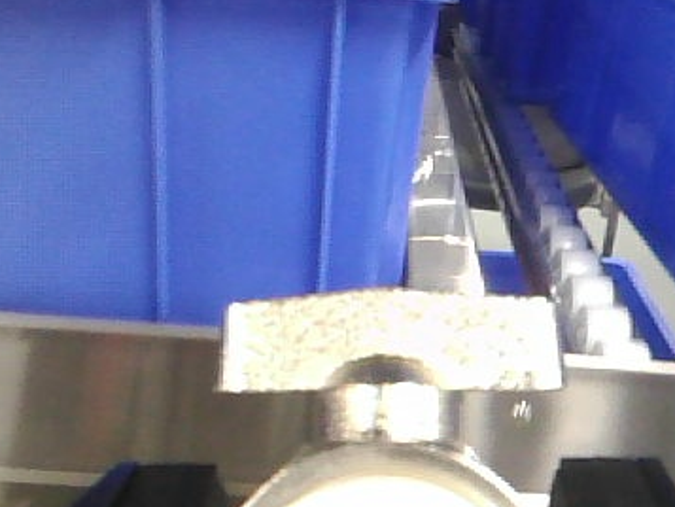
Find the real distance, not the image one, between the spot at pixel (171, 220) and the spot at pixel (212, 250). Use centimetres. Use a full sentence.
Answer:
The distance from the spot at pixel (171, 220) to the spot at pixel (212, 250) is 2.0 centimetres.
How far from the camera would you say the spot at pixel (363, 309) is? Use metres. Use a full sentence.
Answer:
Relative to the camera, the spot at pixel (363, 309) sits at a depth of 0.099 metres.
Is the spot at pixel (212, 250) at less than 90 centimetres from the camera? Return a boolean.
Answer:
True
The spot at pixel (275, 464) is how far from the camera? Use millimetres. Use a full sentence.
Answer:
The distance between the lens and the spot at pixel (275, 464) is 383 millimetres.
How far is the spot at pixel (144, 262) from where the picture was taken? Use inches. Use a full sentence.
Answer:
Looking through the camera, the spot at pixel (144, 262) is about 14.5 inches away.
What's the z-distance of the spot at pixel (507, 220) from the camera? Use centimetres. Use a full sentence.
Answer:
The spot at pixel (507, 220) has a depth from the camera of 62.1 centimetres.
